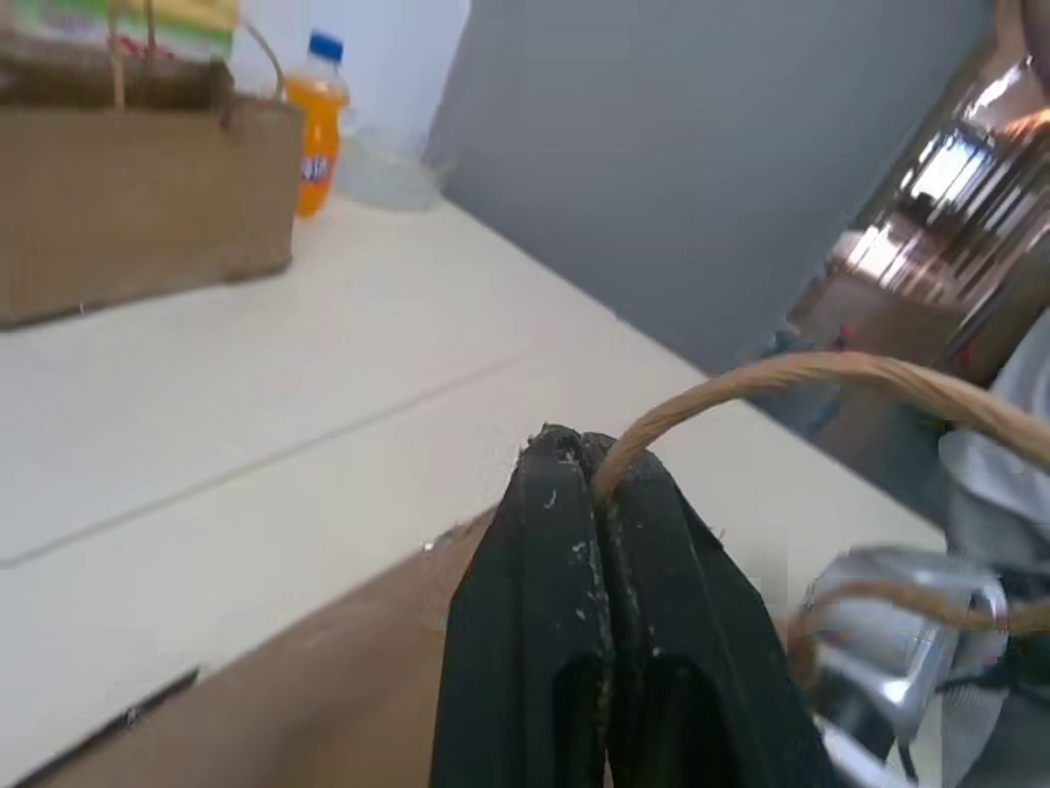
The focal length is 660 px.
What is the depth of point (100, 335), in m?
0.38
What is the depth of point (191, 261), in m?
0.44
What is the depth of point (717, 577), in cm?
6.8
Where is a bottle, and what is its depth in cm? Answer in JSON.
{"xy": [315, 89], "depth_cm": 54.7}
